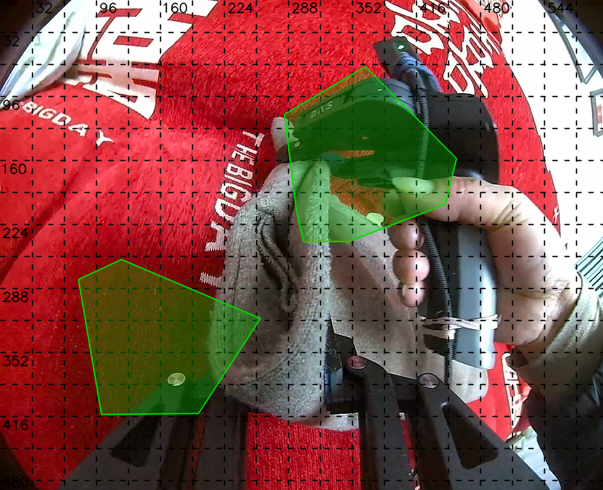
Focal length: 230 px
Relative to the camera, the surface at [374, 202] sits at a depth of 37.3 centimeters.
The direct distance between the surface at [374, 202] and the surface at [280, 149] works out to 22.2 centimeters.
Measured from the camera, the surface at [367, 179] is 18.3 centimeters away.
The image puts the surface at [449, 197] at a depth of 8.7 centimeters.
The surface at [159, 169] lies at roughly 18.3 centimeters from the camera.
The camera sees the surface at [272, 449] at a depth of 9.3 centimeters.
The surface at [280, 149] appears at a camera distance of 20.1 centimeters.
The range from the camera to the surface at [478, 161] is 7.6 centimeters.
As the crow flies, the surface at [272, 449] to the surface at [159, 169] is 24.4 centimeters.
